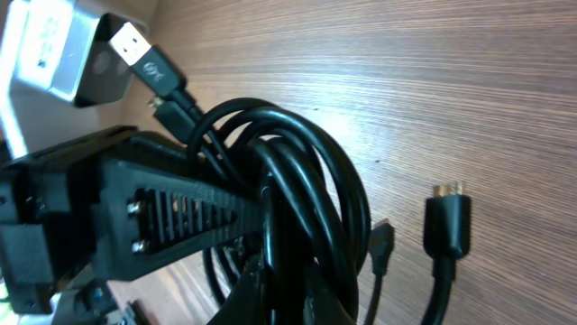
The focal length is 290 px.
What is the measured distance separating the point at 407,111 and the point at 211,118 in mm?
233

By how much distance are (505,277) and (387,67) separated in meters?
0.224

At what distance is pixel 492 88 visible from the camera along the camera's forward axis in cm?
25.0

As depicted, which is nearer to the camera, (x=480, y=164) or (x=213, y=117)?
(x=213, y=117)

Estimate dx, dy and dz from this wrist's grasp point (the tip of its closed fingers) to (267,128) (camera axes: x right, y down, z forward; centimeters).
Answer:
(-0.7, -4.8, 2.1)

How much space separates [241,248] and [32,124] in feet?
0.353

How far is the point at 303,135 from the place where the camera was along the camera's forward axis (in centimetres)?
10.4

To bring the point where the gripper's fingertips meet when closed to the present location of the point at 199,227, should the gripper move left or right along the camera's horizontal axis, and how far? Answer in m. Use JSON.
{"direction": "left", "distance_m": 0.042}

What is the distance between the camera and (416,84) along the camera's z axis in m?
0.296

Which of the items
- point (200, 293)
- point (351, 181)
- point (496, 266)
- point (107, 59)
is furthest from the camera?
point (200, 293)

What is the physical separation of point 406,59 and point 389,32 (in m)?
0.041

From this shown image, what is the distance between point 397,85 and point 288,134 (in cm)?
24.2

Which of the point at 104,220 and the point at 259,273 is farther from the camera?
the point at 104,220

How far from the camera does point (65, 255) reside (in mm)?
119

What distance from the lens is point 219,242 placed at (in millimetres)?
147

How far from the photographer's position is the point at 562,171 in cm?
21.2

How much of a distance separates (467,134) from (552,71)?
0.073 meters

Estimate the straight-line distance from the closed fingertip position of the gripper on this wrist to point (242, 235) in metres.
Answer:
0.057

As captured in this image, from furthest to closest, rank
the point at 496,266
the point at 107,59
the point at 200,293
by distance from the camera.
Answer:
the point at 200,293 > the point at 496,266 > the point at 107,59

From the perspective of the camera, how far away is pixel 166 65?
0.395 feet

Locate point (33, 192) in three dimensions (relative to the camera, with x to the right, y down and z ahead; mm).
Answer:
(-95, 12, 110)

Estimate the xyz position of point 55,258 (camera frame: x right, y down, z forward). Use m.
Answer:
(-0.091, 0.038, 0.114)

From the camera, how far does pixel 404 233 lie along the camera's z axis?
0.905 feet

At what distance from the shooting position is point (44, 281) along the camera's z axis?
113mm

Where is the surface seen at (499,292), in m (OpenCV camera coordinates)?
(0.164, 0.100, 0.223)

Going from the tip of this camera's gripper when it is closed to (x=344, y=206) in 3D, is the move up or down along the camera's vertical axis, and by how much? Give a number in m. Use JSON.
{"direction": "up", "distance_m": 0.020}

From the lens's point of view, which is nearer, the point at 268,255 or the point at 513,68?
the point at 268,255
